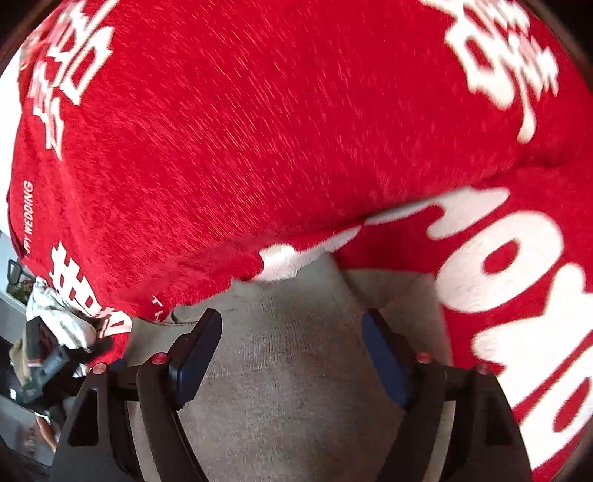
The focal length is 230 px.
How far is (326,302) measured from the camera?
17.2 cm

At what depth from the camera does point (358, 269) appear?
17.8 centimetres

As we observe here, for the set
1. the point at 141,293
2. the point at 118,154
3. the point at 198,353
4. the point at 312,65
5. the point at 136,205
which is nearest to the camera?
the point at 198,353

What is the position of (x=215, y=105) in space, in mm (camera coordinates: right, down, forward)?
(-51, -100, 124)

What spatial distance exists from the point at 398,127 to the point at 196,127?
13.7 cm

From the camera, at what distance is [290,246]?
0.243 metres

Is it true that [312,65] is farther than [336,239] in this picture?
No

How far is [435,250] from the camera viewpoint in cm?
15.8

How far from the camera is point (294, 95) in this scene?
11.6 centimetres

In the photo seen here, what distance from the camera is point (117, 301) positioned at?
34.7 cm

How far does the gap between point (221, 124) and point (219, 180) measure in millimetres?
41

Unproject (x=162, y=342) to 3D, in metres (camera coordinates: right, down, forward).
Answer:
(-0.173, 0.120, 0.257)

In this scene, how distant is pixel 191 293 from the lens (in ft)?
0.990

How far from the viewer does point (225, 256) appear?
0.235 meters

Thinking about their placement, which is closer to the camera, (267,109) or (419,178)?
(267,109)

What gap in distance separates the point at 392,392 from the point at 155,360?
0.296 ft

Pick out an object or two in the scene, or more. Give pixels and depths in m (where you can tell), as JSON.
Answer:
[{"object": "pale floral cloth", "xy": [55, 314]}, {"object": "red blanket", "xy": [259, 129], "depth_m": 0.130}]

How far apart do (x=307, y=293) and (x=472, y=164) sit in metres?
0.180
